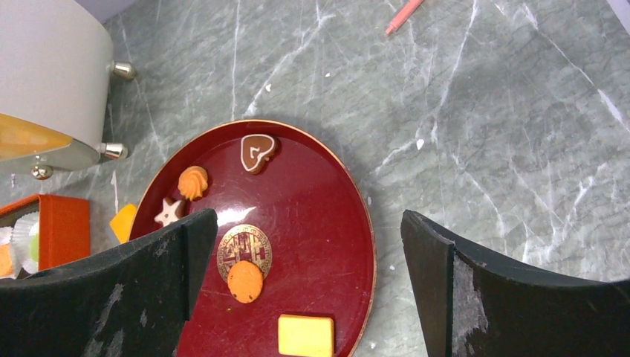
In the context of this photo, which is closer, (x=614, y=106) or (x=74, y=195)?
(x=614, y=106)

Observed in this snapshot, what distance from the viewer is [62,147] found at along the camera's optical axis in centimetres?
36.2

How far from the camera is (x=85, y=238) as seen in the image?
440 millimetres

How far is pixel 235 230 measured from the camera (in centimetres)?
36.6

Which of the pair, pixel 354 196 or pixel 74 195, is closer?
pixel 354 196

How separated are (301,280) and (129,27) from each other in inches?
19.10

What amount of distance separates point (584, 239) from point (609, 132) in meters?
0.09

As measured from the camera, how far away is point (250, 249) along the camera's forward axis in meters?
0.35

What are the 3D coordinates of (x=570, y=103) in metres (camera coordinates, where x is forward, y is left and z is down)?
(0.282, -0.221, -0.065)

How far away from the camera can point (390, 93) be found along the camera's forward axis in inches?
13.41

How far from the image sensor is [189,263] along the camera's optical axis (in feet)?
0.39

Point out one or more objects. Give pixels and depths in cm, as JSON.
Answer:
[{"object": "red plate", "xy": [319, 223], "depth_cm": 33.4}, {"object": "brown patterned disc", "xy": [244, 245], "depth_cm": 35.8}, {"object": "heart cookie", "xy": [258, 151], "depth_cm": 36.6}]

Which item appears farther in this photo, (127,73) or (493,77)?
(127,73)

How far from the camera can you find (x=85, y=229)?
1.454 feet

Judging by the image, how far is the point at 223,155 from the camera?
0.39 meters

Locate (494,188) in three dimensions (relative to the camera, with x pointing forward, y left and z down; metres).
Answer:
(0.289, -0.156, 0.010)

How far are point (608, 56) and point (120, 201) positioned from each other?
1.868 feet

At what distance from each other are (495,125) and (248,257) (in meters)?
0.28
